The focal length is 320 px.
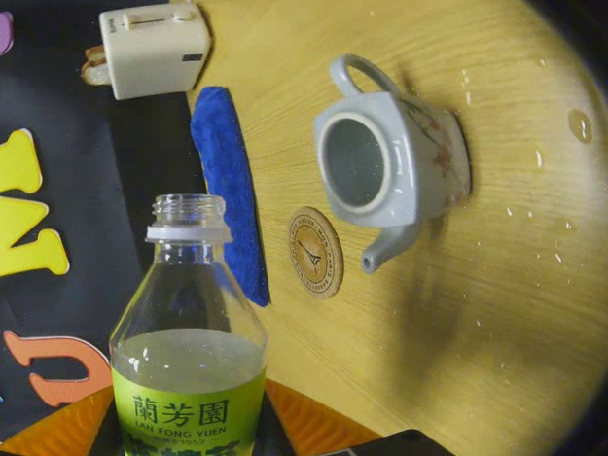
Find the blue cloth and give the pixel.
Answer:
(227,190)

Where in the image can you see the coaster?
[315,253]

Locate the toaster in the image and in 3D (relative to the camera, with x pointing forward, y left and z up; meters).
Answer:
(151, 49), at (0.299, 0.160, 0.265)

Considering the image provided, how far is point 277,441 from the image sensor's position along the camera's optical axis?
0.264 ft

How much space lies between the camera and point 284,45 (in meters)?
0.245

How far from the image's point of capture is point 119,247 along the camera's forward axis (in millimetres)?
510

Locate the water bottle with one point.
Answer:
[188,365]

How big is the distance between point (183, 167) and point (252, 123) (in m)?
0.253

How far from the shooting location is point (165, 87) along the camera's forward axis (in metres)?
0.434

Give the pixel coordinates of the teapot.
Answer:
(392, 156)

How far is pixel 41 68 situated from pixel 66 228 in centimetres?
38.3

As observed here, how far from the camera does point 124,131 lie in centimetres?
47.4

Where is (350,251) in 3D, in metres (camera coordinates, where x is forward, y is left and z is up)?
(0.260, -0.040, -0.021)

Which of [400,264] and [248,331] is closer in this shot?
[248,331]

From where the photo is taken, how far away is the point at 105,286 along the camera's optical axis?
51.2cm

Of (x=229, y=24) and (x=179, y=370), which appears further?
(x=229, y=24)

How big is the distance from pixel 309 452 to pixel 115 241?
0.565m

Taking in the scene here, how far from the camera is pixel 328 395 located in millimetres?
334

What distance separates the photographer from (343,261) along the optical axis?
10.73 inches

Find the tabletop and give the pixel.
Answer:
(436, 327)

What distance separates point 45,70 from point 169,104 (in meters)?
0.269

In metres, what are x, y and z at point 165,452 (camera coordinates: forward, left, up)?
(0.073, 0.038, -0.089)

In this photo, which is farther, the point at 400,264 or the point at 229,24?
the point at 229,24
